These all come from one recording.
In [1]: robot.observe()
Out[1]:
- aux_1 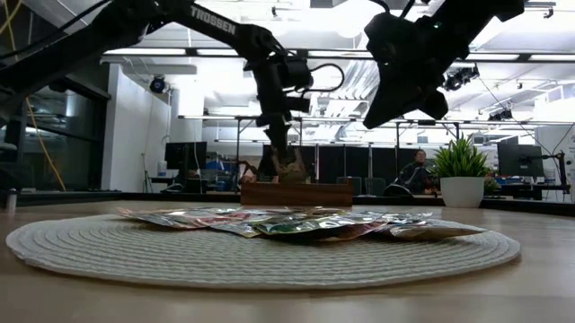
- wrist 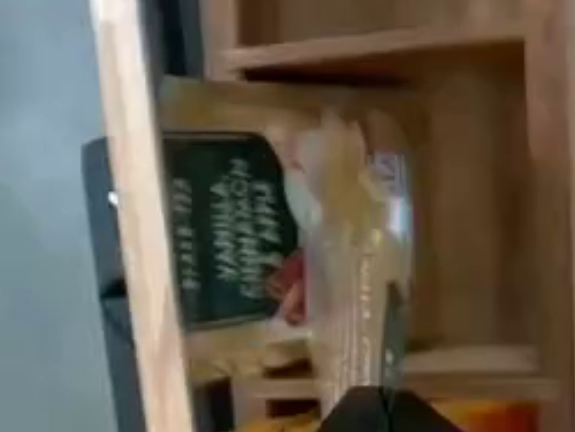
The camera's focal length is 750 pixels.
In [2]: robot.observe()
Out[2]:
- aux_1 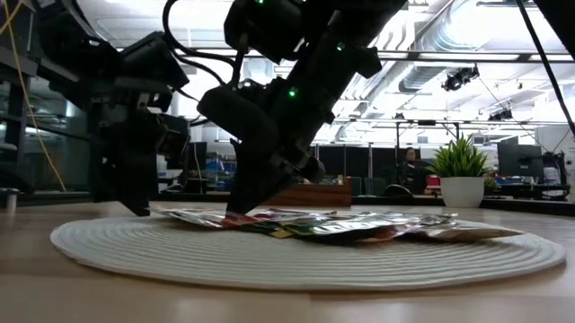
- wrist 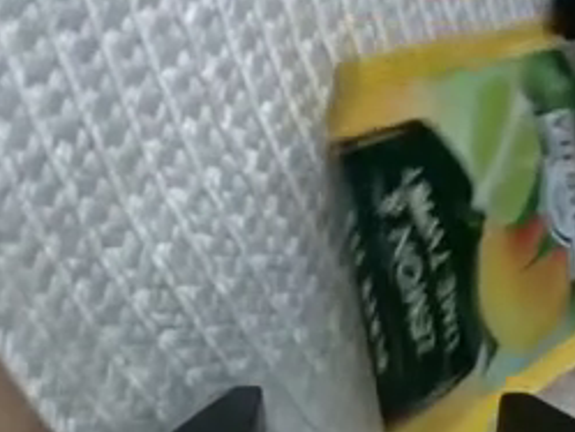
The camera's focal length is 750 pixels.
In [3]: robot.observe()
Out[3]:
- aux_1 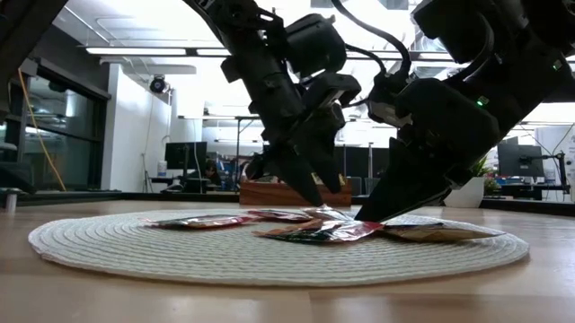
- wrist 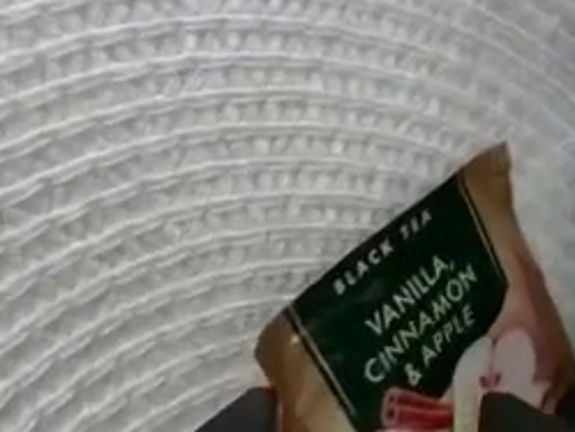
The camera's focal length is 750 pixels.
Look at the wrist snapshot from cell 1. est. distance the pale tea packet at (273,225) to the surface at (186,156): 0.025 meters.
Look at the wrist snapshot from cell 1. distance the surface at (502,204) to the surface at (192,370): 0.087 meters.
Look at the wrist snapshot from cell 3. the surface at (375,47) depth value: 0.129 meters.
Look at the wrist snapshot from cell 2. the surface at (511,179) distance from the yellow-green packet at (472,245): 0.015 meters.
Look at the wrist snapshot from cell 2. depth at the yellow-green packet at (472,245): 0.121 meters.
